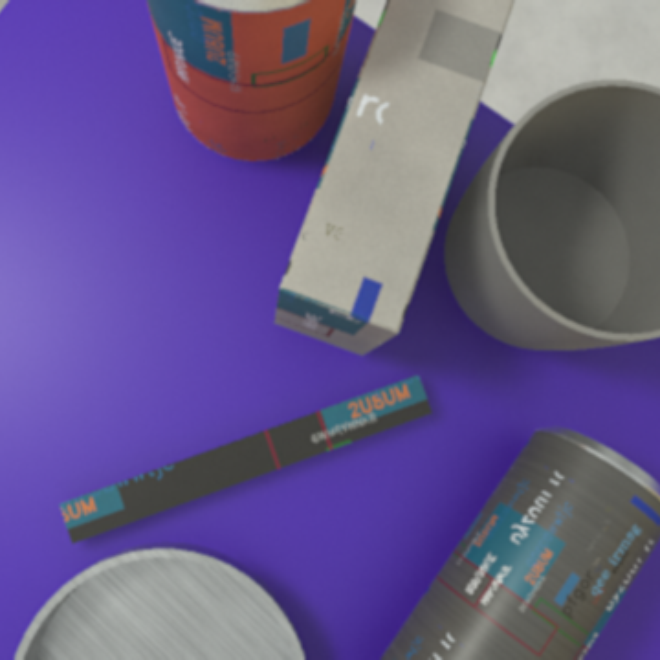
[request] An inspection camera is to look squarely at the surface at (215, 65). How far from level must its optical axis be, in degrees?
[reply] Roughly 0 degrees
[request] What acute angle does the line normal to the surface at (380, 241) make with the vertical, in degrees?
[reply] Roughly 0 degrees
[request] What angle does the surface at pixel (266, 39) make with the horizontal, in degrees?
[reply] Roughly 90 degrees
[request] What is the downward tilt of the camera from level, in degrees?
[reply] Roughly 82 degrees
